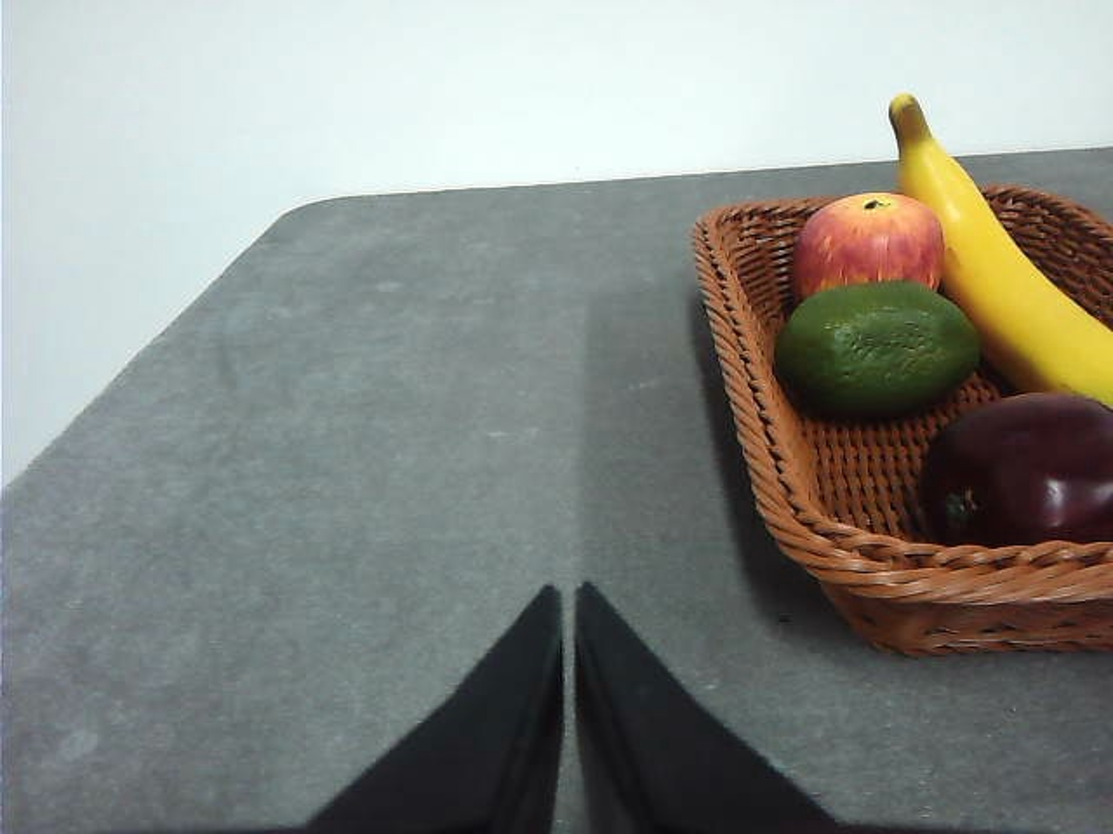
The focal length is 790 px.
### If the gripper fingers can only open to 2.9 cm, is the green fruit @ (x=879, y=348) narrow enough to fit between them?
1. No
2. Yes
1

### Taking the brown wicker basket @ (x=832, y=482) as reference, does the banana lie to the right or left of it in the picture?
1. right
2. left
1

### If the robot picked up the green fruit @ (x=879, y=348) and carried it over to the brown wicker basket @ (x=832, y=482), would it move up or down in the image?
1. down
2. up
1

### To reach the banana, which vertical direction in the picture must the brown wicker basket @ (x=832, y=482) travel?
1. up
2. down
1

